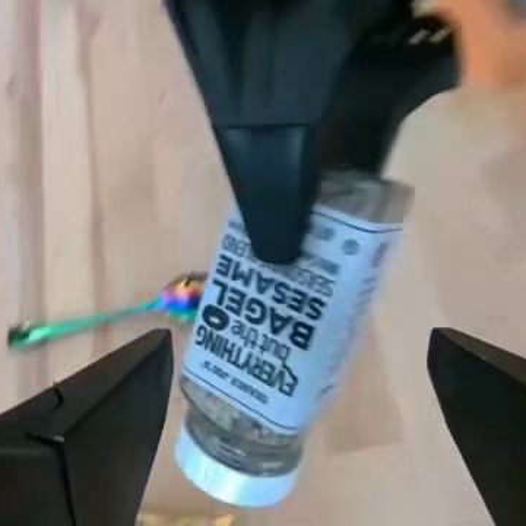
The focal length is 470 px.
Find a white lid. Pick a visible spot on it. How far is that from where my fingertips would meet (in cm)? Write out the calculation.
Where the fingertips would meet: pixel (299, 347), depth ≈ 10.9 cm
White lid: pixel (246, 490), depth ≈ 14.1 cm
Forward = object depth - fingertip depth = 14.1 - 10.9 = 3.2 cm
Right of the fingertips ≈ -1.3 cm
Down from the fingertips ≈ 4.8 cm
Straight-line distance = √(forward² + right² + down²) = √(3.2² + (-1.3)² + 4.8²) = 5.9 cm
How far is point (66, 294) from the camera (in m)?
0.357
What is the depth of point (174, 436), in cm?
31.5
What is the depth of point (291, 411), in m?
0.128
